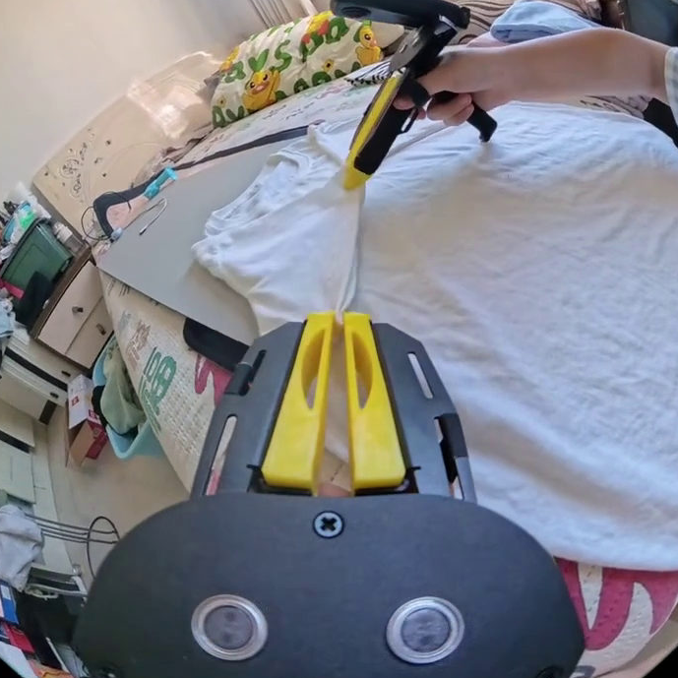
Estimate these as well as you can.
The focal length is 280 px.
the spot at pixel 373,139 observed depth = 0.21 metres
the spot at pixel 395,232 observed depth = 0.25 metres
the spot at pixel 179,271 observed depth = 0.41 metres
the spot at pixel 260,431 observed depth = 0.07 metres
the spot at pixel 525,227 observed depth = 0.19 metres
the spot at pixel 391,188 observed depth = 0.29 metres
